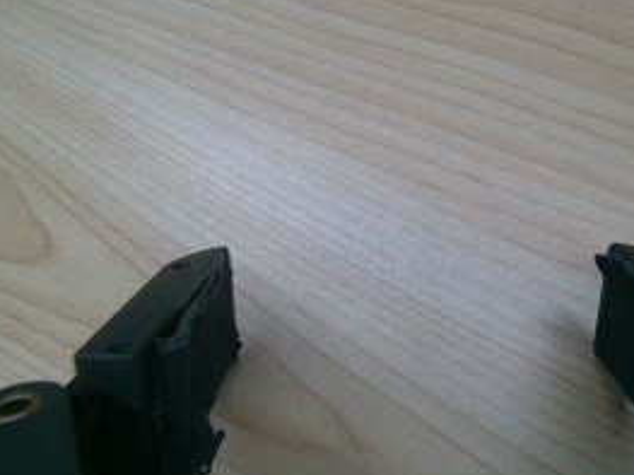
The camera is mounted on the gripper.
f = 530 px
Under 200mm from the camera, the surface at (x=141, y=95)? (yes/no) Yes
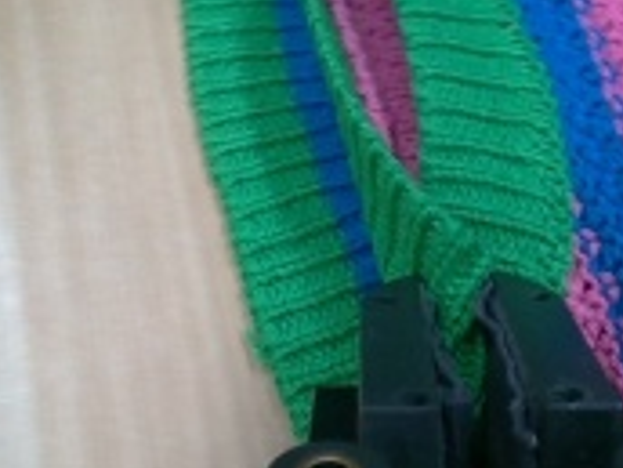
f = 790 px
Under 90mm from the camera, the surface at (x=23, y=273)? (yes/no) No
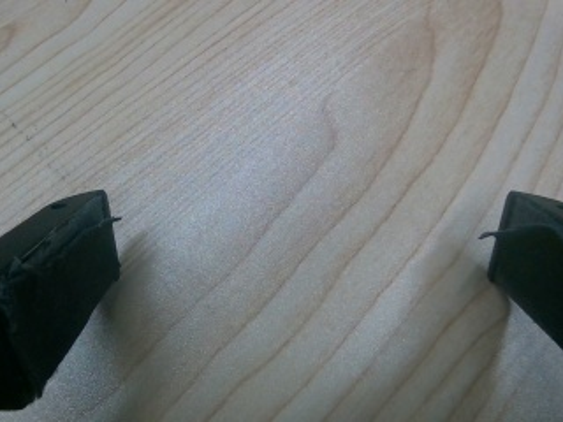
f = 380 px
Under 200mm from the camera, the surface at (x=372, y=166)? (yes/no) Yes
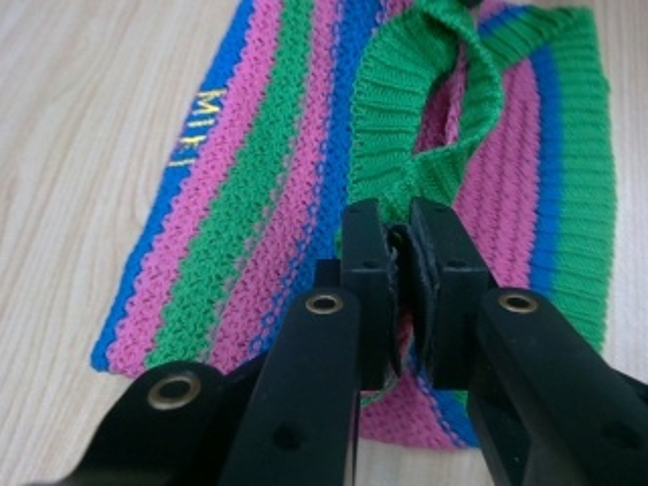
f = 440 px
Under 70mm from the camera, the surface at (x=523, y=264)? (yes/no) No
